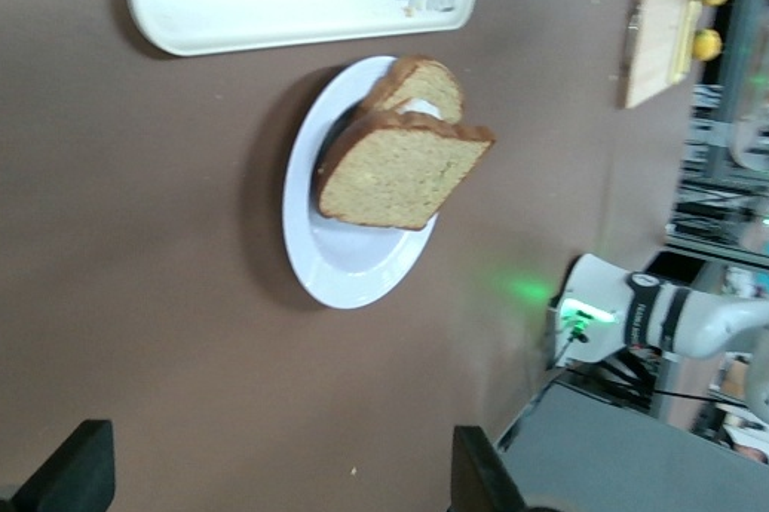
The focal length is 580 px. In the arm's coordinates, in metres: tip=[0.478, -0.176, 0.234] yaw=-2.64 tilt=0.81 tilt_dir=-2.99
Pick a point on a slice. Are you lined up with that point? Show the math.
Slice: at (394, 166)
Spot straight below the gripper: (9, 257)
Gap right in the image: about 0.274 m
Gap up in the image: about 0.014 m
Image right, in the arm's axes = (cos(yaw), sin(yaw)) = (cos(-2.64), sin(-2.64)) = (-0.877, -0.481)
Image up, in the arm's axes = (-sin(yaw), cos(yaw)) = (0.481, -0.877)
Move = gap right * image right + gap up * image up = 0.274 * (-0.877, -0.481) + 0.014 * (0.481, -0.877) = (-0.234, -0.144) m
New position = tip + move = (0.478, -0.176) + (-0.234, -0.144) = (0.244, -0.320) m
Distance to move = sqrt((-0.234)^2 + (-0.144)^2) = 0.275 m
Lined up (within 0.02 m)? 0.275 >= 0.02, so no
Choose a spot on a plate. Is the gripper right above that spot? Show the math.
Plate: at (348, 263)
Spot straight below the gripper: (9, 257)
Gap right in the image: about 0.269 m
Gap up in the image: about -0.080 m
Image right, in the arm's axes = (cos(yaw), sin(yaw)) = (cos(-2.64), sin(-2.64)) = (-0.877, -0.481)
Image up, in the arm's axes = (-sin(yaw), cos(yaw)) = (0.481, -0.877)
Move = gap right * image right + gap up * image up = 0.269 * (-0.877, -0.481) + (-0.080) * (0.481, -0.877) = (-0.274, -0.059) m
New position = tip + move = (0.478, -0.176) + (-0.274, -0.059) = (0.204, -0.235) m
Distance to move = sqrt((-0.274)^2 + (-0.059)^2) = 0.280 m
Lined up (within 0.02 m)? 0.280 >= 0.02, so no
